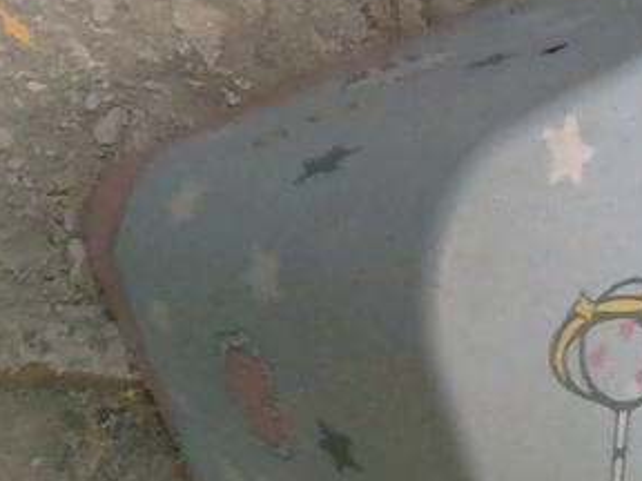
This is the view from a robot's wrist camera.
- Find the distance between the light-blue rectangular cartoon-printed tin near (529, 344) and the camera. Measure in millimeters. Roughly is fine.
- 74 millimeters
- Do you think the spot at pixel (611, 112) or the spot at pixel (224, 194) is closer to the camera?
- The spot at pixel (611, 112)
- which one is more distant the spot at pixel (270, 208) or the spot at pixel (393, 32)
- The spot at pixel (393, 32)
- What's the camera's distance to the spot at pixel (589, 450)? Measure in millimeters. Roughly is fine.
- 80 millimeters
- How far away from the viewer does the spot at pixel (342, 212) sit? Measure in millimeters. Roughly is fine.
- 78 millimeters
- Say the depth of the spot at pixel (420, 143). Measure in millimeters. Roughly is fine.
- 77 millimeters
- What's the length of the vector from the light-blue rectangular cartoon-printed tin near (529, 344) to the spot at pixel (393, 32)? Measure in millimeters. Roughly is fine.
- 96 millimeters
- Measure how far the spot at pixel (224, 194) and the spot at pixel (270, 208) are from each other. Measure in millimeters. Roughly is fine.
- 12 millimeters
